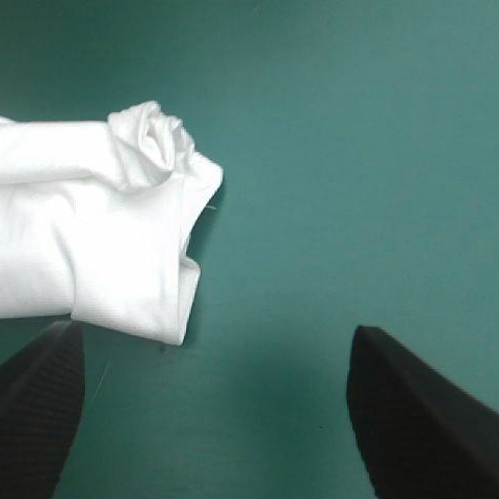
- Distance the end effector must still advance to draw level with the white cloth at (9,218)?
- 19.2 cm
- Side of the white cloth with respect to the end effector: left or right?
- Left
